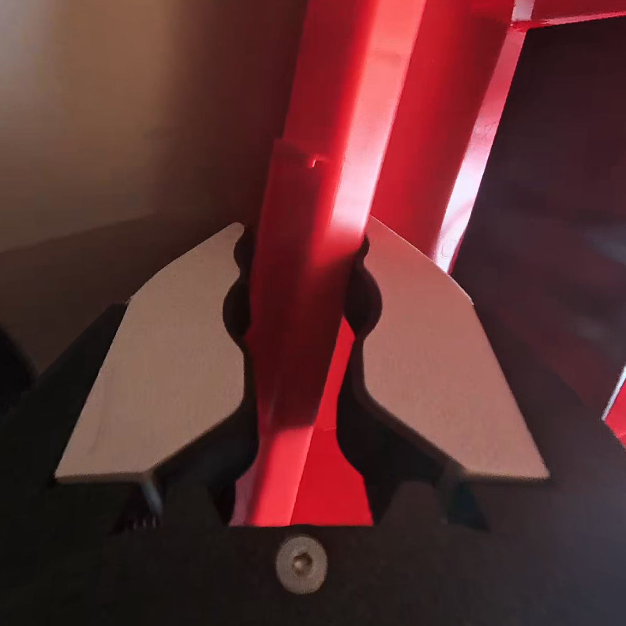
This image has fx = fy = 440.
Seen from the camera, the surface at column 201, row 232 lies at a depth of 5.6 in.
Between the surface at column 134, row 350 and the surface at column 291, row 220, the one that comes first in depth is the surface at column 134, row 350.
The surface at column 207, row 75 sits 4.7 in from the camera.
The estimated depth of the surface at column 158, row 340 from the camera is 3.4 in.
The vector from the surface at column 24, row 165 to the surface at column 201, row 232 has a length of 2.1 in.
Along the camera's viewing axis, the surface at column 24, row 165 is 4.3 in out.
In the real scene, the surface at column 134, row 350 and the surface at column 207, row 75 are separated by 3.3 in, point to point.
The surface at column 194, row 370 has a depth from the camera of 3.1 in.
